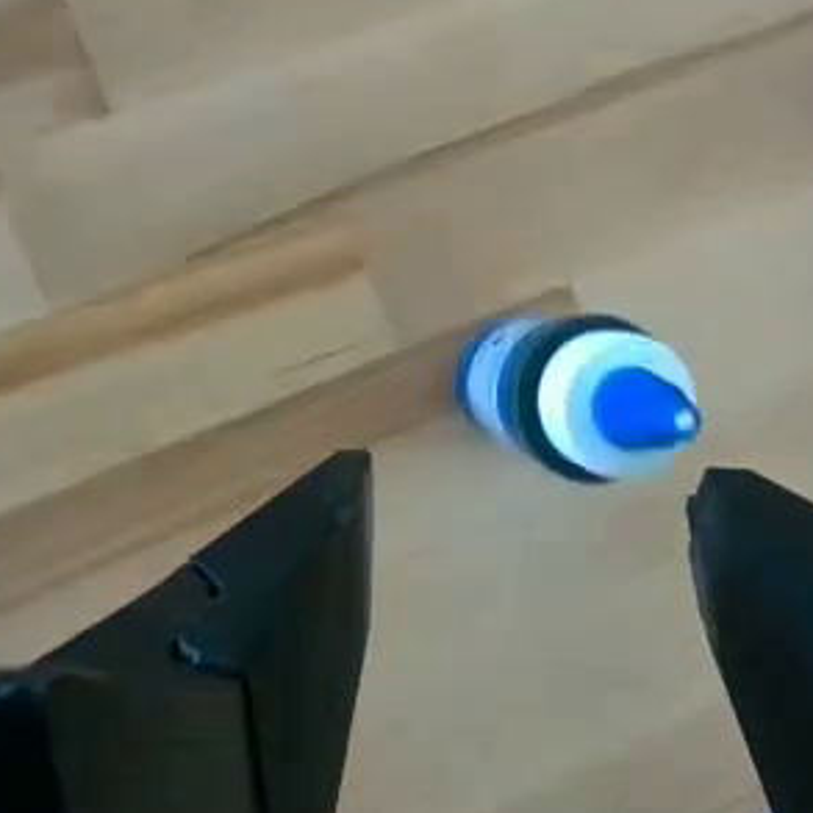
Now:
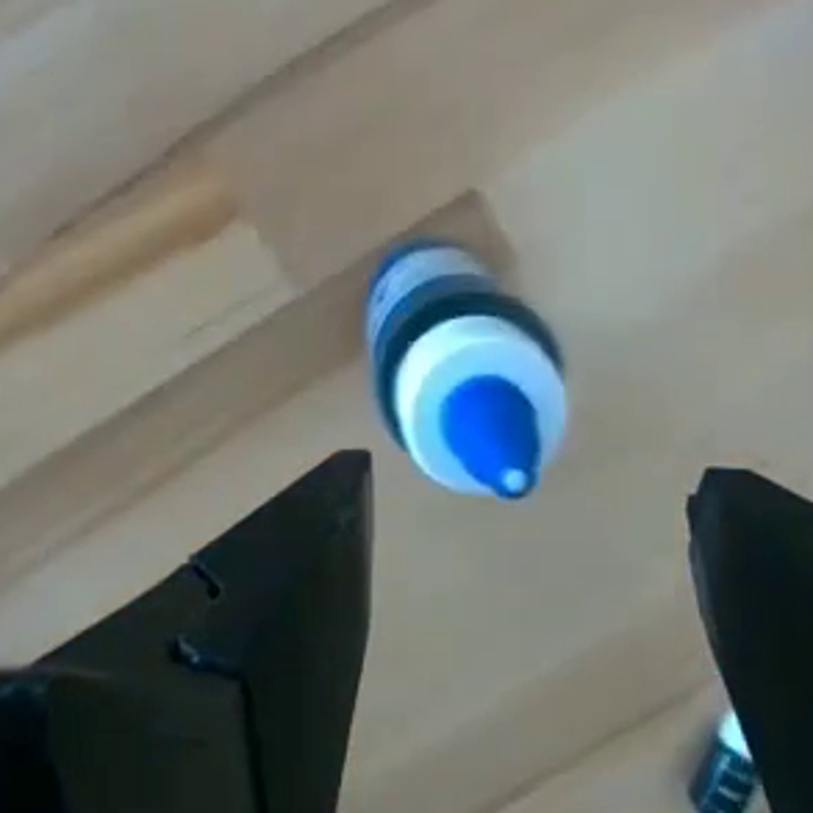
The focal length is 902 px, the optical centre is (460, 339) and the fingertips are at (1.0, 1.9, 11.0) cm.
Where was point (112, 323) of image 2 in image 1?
[224, 344]
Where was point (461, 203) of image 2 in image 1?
[556, 295]
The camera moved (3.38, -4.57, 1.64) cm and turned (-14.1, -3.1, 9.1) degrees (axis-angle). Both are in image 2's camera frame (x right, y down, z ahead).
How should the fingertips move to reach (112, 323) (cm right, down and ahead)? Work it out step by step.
Same point in image 1: (224, 344)
Lens distortion: small
Without the rotation = (224, 344) rotated by (14.1, 3.1, -9.1) degrees = (256, 155)
Parallax in y = 155 - 323 = -168 px
Pixels from centre = 155 - 339 = -184 px
Depth = (focal length * move down - pixels from centre * move ahead) / parallax = (902 * (-4.57) - (-184) * 1.64) / (-168) = (-4122.14 - (-301.76)) / (-168) = -3820.38 / (-168) = 22.7 cm
Right of the camera = (x - centre x) * depth / focal length = (112 - 460) * 22.7 / 902 = -8.8 cm
Down from the camera = (y - centre y) * depth / focal length = (323 - 339) * 22.7 / 902 = -0.4 cm
Offset = (right, down, depth) - fingertips = (-8.8, -0.4, 22.7) - (1.0, 1.9, 11.0) = (-9.8, -2.3, 11.7) cm
Would closing now pinch that exact spot? no
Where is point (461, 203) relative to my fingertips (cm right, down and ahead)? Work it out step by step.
Same point in image 1: (556, 295)
Lens distortion: small
Without the rotation = (556, 295) rotated by (14.1, 3.1, -9.1) degrees = (584, 45)
Parallax in y = 45 - 203 = -158 px
Pixels from centre = 45 - 339 = -294 px
Depth = (focal length * move down - pixels from centre * move ahead) / parallax = (902 * (-4.57) - (-294) * 1.64) / (-158) = (-4122.14 - (-482.16)) / (-158) = -3639.98 / (-158) = 23.0 cm
Right of the camera = (x - centre x) * depth / focal length = (461 - 460) * 23.0 / 902 = 0.0 cm
Down from the camera = (y - centre y) * depth / focal length = (203 - 339) * 23.0 / 902 = -3.5 cm
Offset = (right, down, depth) - fingertips = (0.0, -3.5, 23.0) - (1.0, 1.9, 11.0) = (-1.0, -5.4, 12.0) cm
Would closing now pinch that exact spot? no
